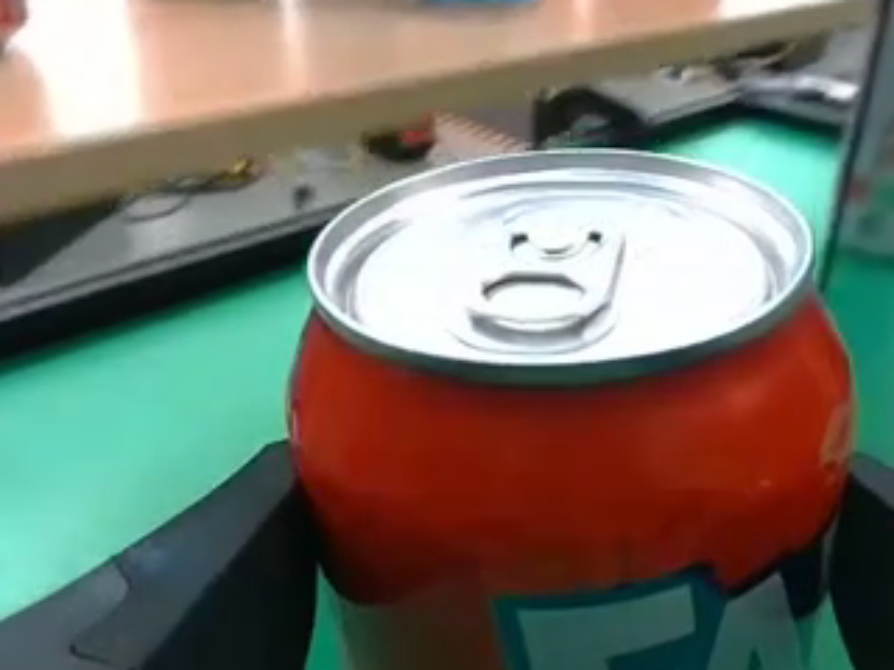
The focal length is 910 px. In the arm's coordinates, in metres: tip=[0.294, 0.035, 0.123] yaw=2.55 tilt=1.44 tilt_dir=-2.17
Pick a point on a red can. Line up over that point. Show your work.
Red can: at (571, 408)
Where the gripper would land: (572, 487)
Offset right in the image ≈ -0.005 m
Offset up in the image ≈ -0.024 m (as if seen from straight overhead; perspective puts the point's pixel above the landing spot)
Image right, in the arm's axes = (cos(yaw), sin(yaw)) = (cos(2.55), sin(2.55)) = (-0.830, 0.558)
Image up, in the arm's axes = (-sin(yaw), cos(yaw)) = (-0.558, -0.830)
Move = offset right × image right + offset up × image up = -0.005 × (-0.830, 0.558) + (-0.024) × (-0.558, -0.830) = (0.018, 0.017) m
Goal = tip + move = (0.294, 0.035) + (0.018, 0.017) = (0.312, 0.052) m
Distance to move = √(0.018² + 0.017²) = 0.025 m
Lined up to begin with (within 0.02 m)? 0.025 ≥ 0.02, so no
